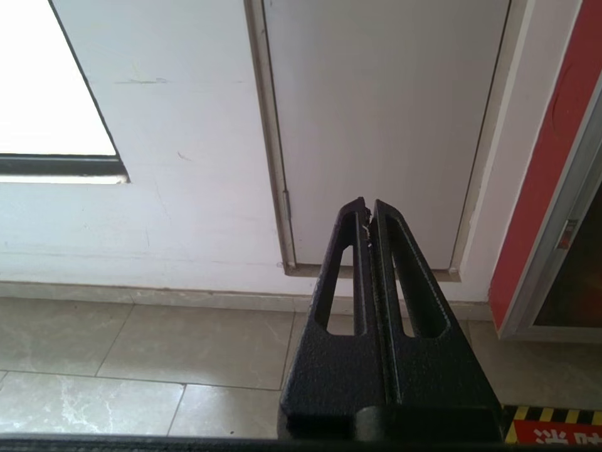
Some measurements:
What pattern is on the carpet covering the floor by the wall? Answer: There is no carpet there; the floor by the wall is covered with tiles.
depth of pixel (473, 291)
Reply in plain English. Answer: Its depth is about 1.28 m.
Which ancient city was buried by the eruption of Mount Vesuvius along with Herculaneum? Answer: Pompeii
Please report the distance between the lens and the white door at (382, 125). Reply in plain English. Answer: Roughly 1.00 m from the viewpoint.
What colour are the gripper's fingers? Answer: The gripper's fingers are black.
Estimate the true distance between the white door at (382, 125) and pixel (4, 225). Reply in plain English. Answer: Roughly 1.25 m.
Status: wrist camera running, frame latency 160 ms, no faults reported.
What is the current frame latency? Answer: The current frame latency is 160 ms.
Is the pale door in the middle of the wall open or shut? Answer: The pale door in the middle of the wall is shut.
